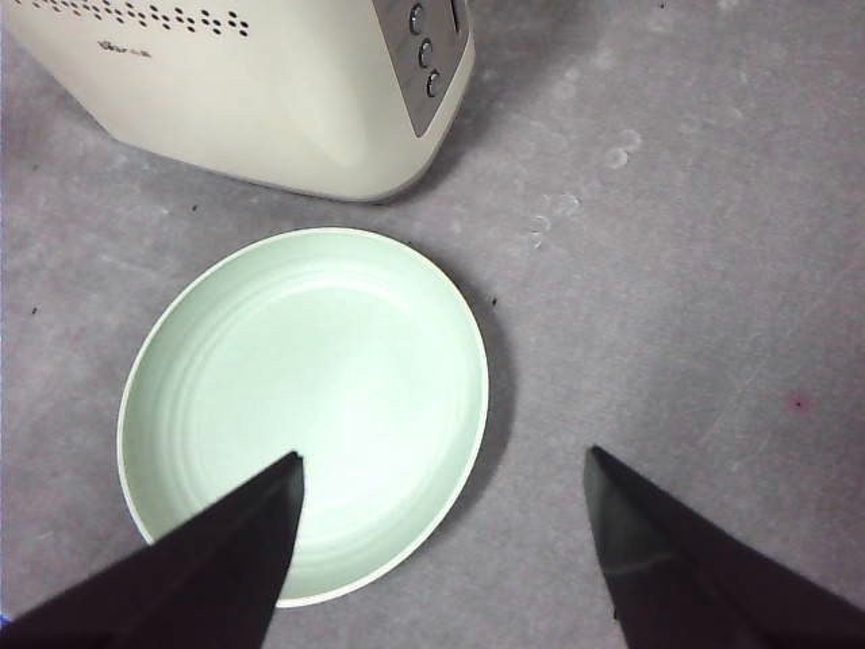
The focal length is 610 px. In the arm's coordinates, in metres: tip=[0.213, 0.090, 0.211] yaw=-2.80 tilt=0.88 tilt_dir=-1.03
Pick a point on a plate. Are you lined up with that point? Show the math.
Plate: pixel (326, 345)
Going straight down, the gripper lands at: (532, 570)
Error right in the picture ≈ -0.109 m
Error up in the picture ≈ 0.120 m
Picture right, in the arm's axes = (cos(yaw), sin(yaw)) = (cos(-2.80), sin(-2.80)) = (-0.942, -0.335)
Picture up, in the arm's axes = (-sin(yaw), cos(yaw)) = (0.335, -0.942)
Move = error right · picture right + error up · picture up = -0.109 · (-0.942, -0.335) + 0.120 · (0.335, -0.942) = (0.143, -0.077) m
Target = tip + move = (0.213, 0.090) + (0.143, -0.077) = (0.356, 0.013) m
Length of the move = √(0.143² + (-0.077)²) = 0.162 m
Lined up (within 0.02 m)? 0.162 ≥ 0.02, so no
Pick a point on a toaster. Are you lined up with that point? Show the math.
Toaster: pixel (322, 98)
Going straight down, the gripper lands at: (532, 570)
Error right in the picture ≈ -0.076 m
Error up in the picture ≈ 0.196 m
Picture right, in the arm's axes = (cos(yaw), sin(yaw)) = (cos(-2.80), sin(-2.80)) = (-0.942, -0.335)
Picture up, in the arm's axes = (-sin(yaw), cos(yaw)) = (0.335, -0.942)
Move = error right · picture right + error up · picture up = -0.076 · (-0.942, -0.335) + 0.196 · (0.335, -0.942) = (0.137, -0.159) m
Target = tip + move = (0.213, 0.090) + (0.137, -0.159) = (0.350, -0.069) m
Length of the move = √(0.137² + (-0.159)²) = 0.210 m
Lined up (within 0.02 m)? 0.210 ≥ 0.02, so no
